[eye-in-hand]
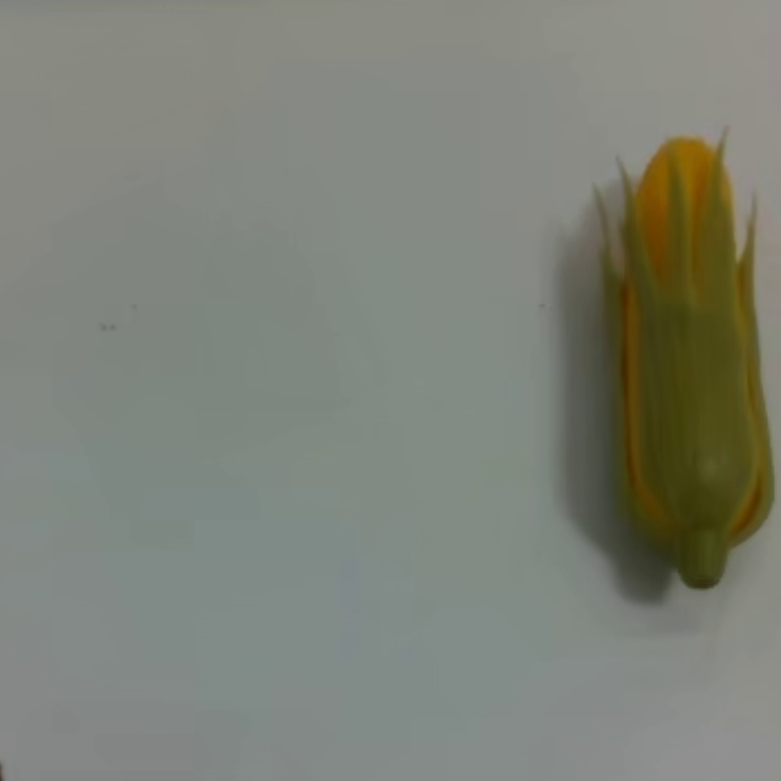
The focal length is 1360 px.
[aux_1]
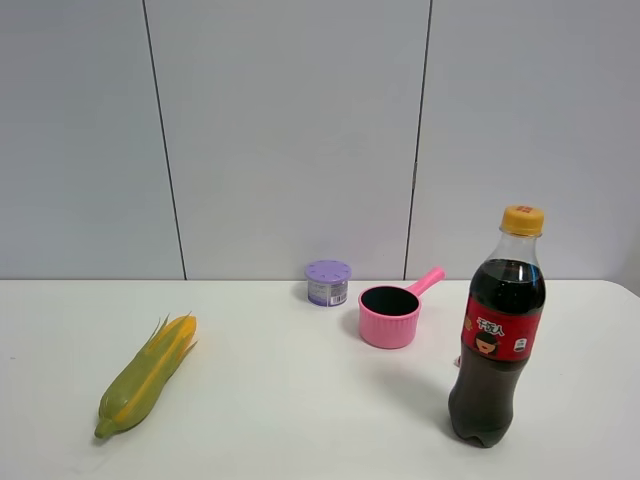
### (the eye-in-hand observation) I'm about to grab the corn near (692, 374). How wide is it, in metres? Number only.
0.046

